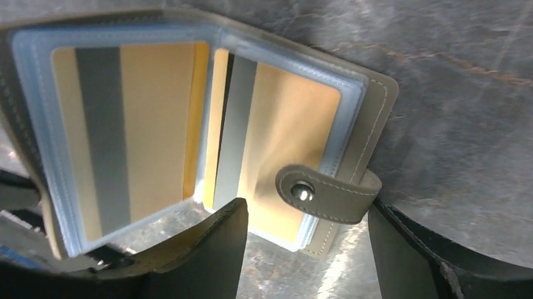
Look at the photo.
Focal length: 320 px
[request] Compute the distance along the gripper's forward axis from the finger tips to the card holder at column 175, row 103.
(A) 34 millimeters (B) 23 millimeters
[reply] B
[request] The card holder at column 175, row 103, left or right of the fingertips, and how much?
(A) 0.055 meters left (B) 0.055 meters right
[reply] A
